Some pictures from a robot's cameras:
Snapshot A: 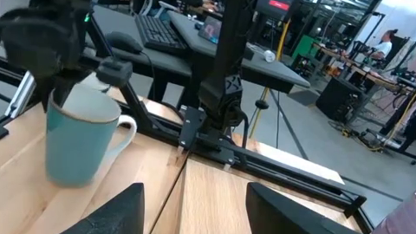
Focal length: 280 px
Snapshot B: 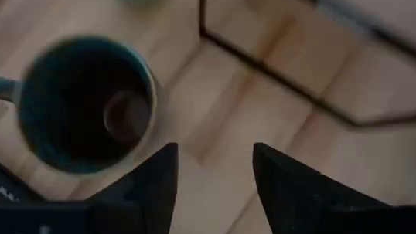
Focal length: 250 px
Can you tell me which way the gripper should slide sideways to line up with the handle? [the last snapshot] Left.
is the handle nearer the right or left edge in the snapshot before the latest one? Left.
